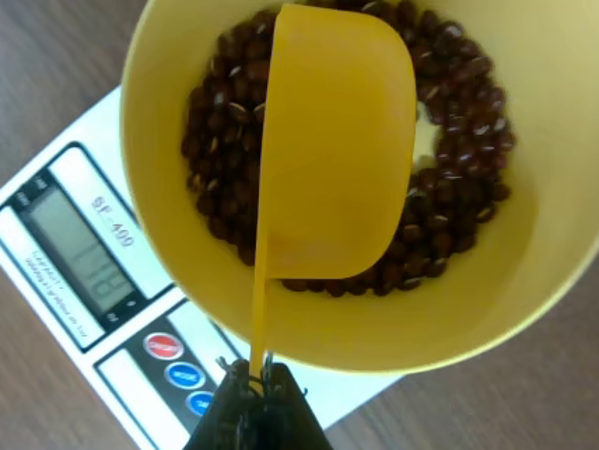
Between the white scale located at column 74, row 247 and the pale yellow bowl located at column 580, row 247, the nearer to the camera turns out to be the pale yellow bowl.
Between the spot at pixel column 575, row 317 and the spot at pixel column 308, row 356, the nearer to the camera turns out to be the spot at pixel column 308, row 356.
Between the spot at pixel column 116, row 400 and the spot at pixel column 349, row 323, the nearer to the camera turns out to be the spot at pixel column 349, row 323.
